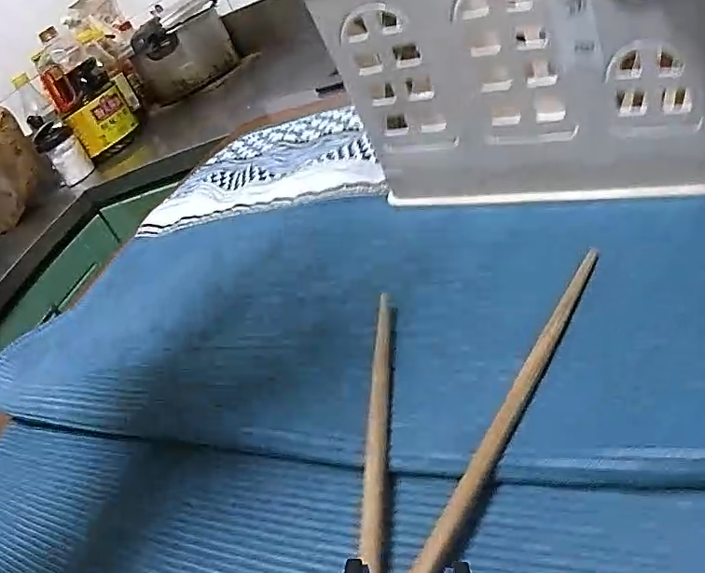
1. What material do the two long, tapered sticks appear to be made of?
Apparently wood.
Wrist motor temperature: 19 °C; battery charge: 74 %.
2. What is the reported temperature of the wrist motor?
The wrist motor temperature is reported as 19 °C.
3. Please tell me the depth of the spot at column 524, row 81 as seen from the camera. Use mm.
252 millimeters
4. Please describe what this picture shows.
Two tapered sticks extend over a blue, partly ribbed cloth surface, with a grey perforated container behind them and a counter holding bottles and a pot in the background.
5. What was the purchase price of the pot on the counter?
The photo cannot show that.
